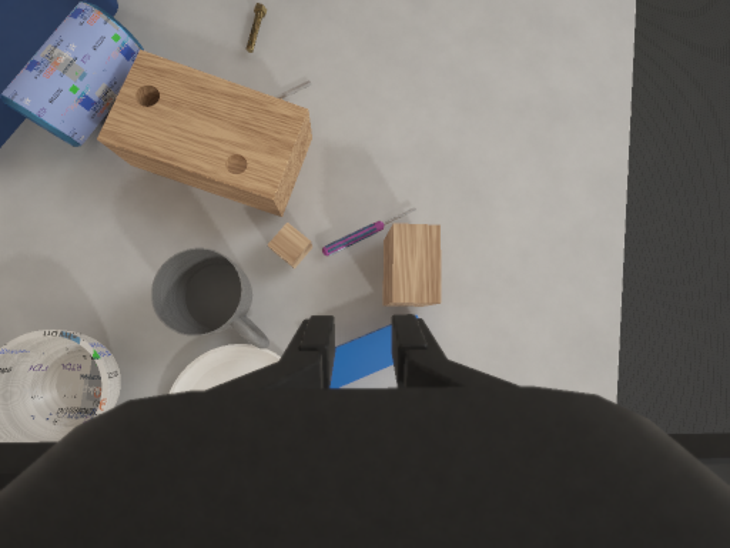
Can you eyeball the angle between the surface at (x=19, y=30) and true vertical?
90 deg

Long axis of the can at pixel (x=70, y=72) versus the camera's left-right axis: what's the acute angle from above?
60 deg

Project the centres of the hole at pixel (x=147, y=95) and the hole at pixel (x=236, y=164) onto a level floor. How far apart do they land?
0.106 metres

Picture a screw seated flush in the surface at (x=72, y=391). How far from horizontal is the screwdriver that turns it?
90 deg

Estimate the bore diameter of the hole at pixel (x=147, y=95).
0.022 metres

